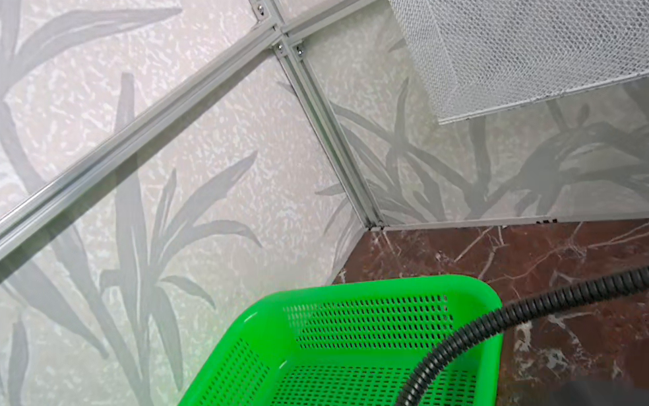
[request] need distance the point at [646, 381] to the point at [231, 18]
I need it in cm.
[reply] ~68.3 cm
[request] What's the camera's distance to the point at [522, 228]? I need it in cm.
[reply] ~66.8 cm
[request] Measured from the camera, is the point at [68, 197] farther than the point at [167, 380]?
[reply] no
[request] Camera distance of the point at [646, 381]? I need it in cm.
[reply] ~42.8 cm
[request] Judging from the image, how far is the point at [167, 380] from the point at [186, 115]? I need it in cm.
[reply] ~35.1 cm
